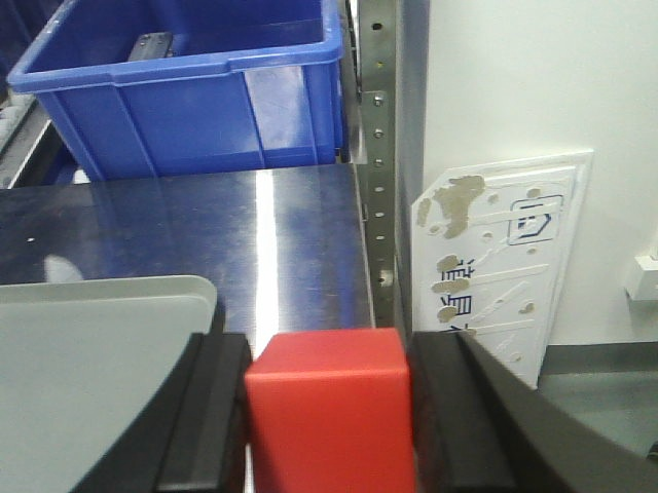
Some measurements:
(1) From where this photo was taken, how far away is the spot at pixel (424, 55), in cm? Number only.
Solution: 75.4
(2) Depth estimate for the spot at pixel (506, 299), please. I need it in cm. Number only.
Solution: 100.3
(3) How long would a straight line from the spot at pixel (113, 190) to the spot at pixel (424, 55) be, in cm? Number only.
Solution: 46.9
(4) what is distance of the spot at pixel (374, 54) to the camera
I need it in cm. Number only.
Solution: 65.6
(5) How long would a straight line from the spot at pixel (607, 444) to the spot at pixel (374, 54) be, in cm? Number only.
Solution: 63.6
